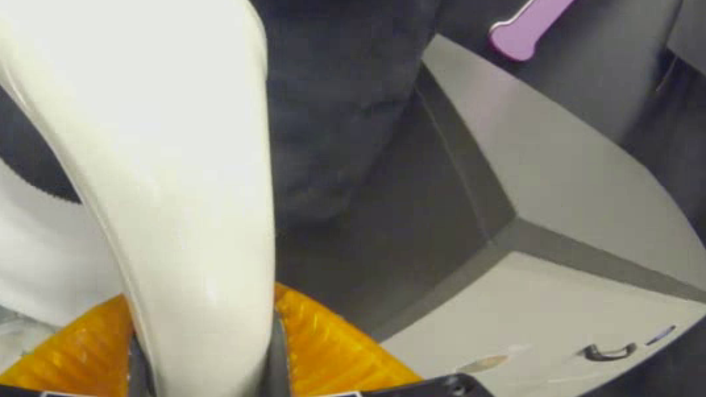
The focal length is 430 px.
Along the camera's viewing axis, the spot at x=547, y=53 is 742 mm out.
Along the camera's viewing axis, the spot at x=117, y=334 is 97 mm out.
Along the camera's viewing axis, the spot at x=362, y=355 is 104 mm out.
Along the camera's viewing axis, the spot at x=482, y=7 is 627 mm out.
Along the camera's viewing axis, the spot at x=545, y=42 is 726 mm out.
